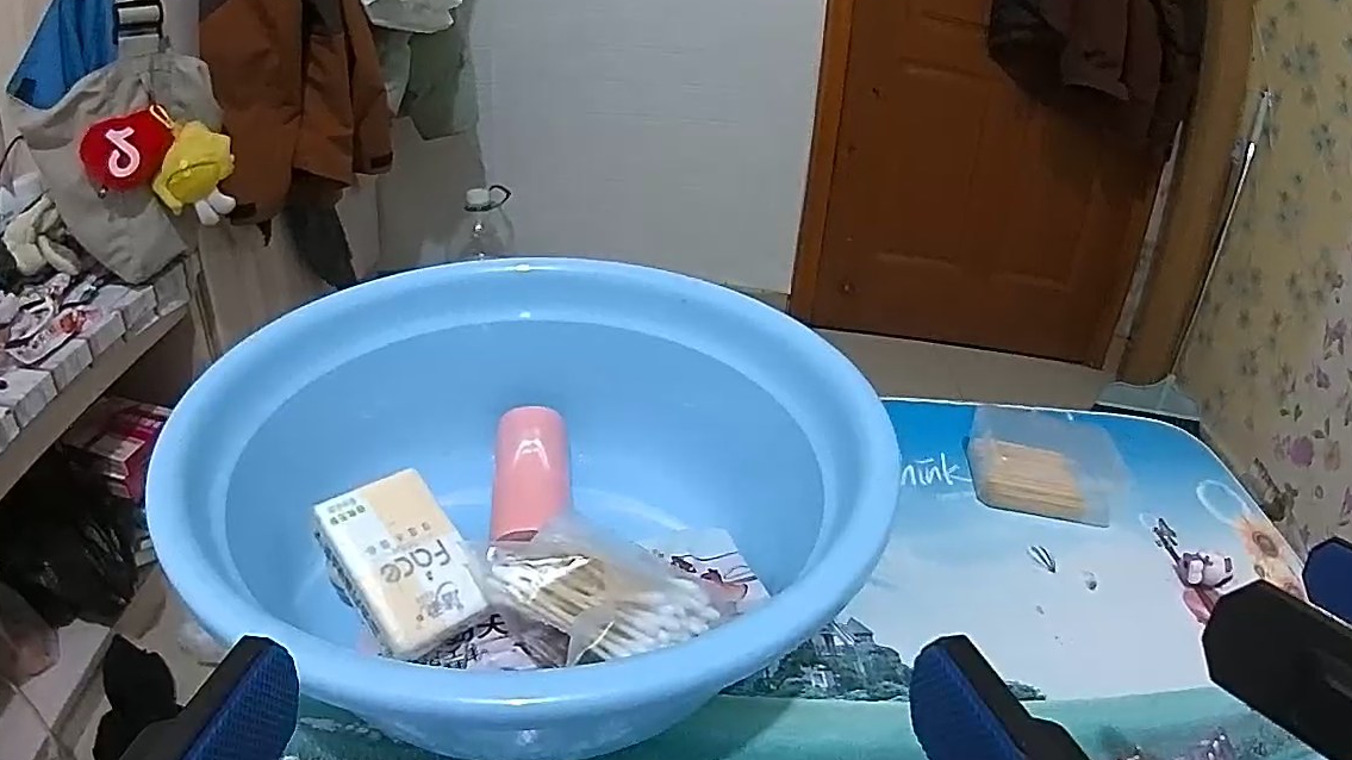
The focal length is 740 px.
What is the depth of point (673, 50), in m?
1.383
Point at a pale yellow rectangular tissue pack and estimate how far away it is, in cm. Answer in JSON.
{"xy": [397, 554], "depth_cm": 25.2}
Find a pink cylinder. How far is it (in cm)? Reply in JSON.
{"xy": [529, 456], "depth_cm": 32.7}
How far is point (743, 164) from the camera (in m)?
1.518
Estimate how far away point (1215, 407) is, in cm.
122.6
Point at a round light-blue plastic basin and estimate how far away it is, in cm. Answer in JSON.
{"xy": [701, 403], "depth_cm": 33.3}
